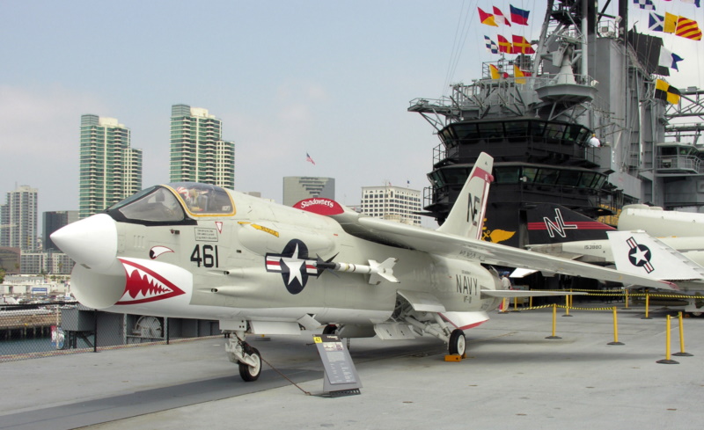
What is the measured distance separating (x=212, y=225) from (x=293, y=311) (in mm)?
2050

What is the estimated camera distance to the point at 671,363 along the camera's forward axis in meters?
11.3

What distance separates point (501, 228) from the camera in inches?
1347

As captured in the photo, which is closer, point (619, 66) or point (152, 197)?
point (152, 197)

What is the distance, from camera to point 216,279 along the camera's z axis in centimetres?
880

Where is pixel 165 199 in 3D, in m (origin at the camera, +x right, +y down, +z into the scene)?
(-2.61, -0.22, 8.55)

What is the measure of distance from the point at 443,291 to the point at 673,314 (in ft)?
48.8

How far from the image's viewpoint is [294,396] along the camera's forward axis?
8.52 metres

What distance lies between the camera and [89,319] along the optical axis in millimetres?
20812

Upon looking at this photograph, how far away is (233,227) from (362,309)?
325cm

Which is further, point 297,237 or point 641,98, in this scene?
point 641,98

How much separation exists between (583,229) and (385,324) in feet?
66.5

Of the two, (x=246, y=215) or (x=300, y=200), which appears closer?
(x=246, y=215)

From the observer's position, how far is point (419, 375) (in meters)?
10.4

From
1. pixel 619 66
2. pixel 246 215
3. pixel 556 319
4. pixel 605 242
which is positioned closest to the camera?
pixel 246 215

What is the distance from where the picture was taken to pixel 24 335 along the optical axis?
45.3 m

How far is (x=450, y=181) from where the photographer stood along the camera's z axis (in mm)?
35625

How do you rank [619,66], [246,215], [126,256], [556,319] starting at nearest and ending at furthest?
[126,256] < [246,215] < [556,319] < [619,66]

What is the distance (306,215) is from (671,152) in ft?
171

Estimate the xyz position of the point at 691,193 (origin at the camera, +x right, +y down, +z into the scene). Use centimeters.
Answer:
(2953, -192, 5316)

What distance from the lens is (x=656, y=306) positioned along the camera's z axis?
3088 centimetres

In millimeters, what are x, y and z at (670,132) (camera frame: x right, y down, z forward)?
(32186, -8369, 61781)

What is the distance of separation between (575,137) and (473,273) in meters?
24.7
